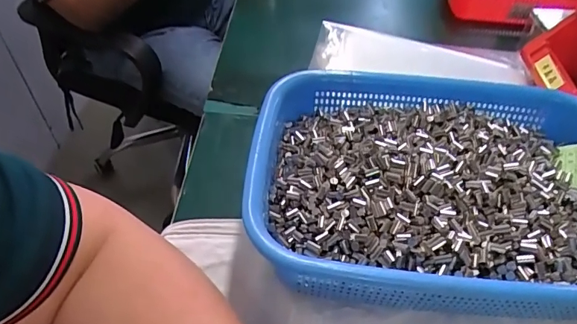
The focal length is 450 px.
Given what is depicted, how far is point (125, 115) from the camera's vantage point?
1.09 m

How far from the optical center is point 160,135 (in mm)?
1395

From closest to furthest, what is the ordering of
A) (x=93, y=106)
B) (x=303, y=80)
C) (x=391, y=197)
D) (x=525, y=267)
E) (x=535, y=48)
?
(x=525, y=267), (x=391, y=197), (x=303, y=80), (x=535, y=48), (x=93, y=106)

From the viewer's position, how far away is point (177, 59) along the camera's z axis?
38.90 inches

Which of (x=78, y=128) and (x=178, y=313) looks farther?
(x=78, y=128)

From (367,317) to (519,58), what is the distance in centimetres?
37.5

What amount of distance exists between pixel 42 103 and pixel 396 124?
3.856 ft

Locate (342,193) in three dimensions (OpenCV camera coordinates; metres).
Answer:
(0.039, 0.023, 0.323)

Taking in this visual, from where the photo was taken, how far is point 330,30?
49.3cm

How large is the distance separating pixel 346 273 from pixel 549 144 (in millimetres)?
240

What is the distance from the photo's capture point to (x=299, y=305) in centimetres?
31.2

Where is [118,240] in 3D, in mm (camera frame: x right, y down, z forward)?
(-103, 48, 271)

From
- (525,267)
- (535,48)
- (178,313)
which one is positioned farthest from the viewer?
(535,48)

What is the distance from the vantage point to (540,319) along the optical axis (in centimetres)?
30.6

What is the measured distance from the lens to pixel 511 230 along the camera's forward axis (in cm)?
29.9

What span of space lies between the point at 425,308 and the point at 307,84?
208 mm

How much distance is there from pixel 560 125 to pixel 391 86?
0.15 meters

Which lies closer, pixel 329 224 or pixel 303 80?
pixel 329 224

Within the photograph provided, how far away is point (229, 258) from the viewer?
0.34 meters

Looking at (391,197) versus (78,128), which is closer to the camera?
(391,197)

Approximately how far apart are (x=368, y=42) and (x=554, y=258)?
30.0 cm

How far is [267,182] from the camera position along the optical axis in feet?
1.12

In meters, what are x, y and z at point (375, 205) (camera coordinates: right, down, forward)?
(0.062, 0.031, 0.317)
